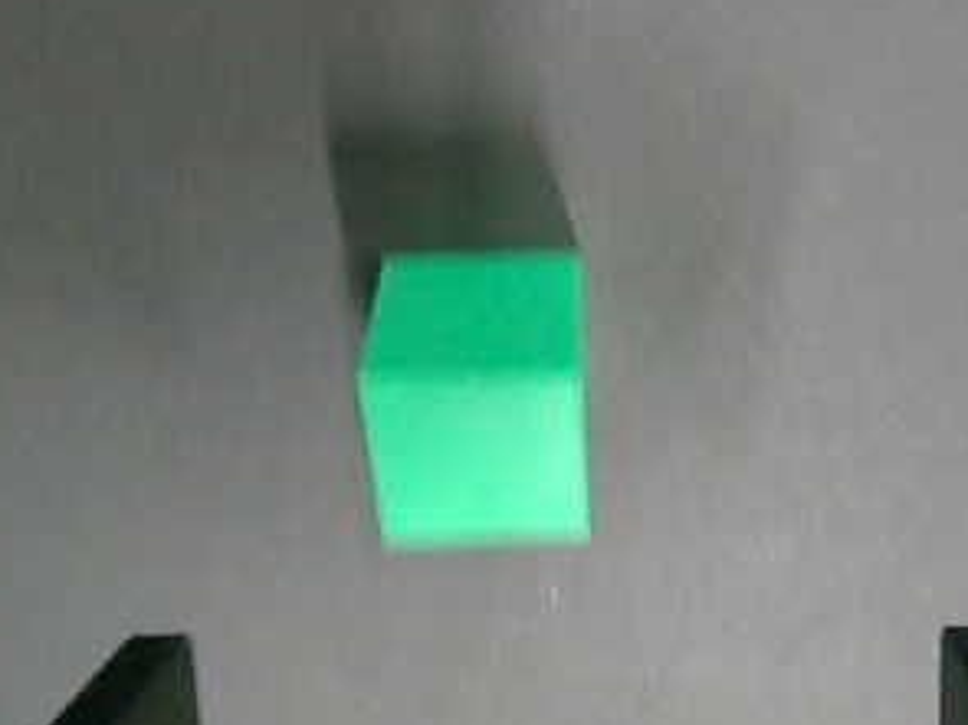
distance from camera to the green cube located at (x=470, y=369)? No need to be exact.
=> The camera is 198 mm from the green cube located at (x=470, y=369).
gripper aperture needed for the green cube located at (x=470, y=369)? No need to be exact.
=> Best guess: 35 mm.
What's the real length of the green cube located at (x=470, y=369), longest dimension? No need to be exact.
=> 50 mm end to end.
